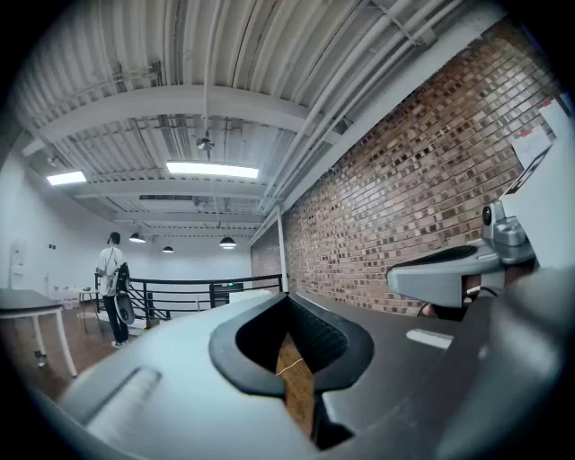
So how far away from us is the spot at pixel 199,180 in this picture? 2.48 m
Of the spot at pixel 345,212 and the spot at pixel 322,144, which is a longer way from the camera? the spot at pixel 322,144
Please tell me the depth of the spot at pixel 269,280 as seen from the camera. 4.44 m
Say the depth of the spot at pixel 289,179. 2.32 m
